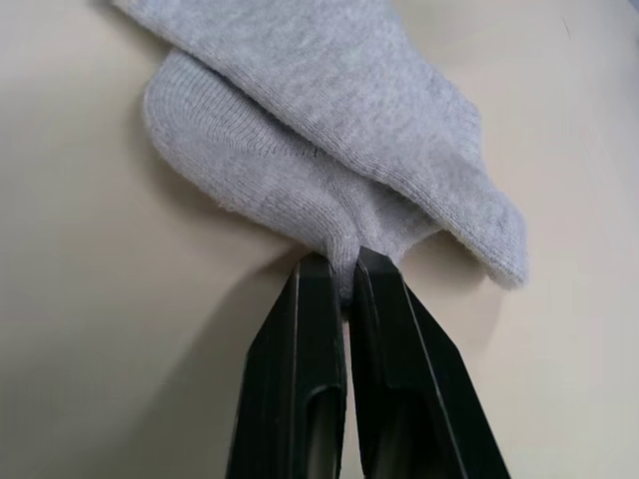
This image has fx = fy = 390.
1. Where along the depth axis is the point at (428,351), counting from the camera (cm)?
6.3 centimeters
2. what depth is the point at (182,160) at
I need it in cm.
8.2 centimeters
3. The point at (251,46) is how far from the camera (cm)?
9.5 centimeters
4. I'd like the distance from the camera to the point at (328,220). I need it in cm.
8.5 centimeters
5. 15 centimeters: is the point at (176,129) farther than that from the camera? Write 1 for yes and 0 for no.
0
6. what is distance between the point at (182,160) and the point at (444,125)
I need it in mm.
81 millimeters
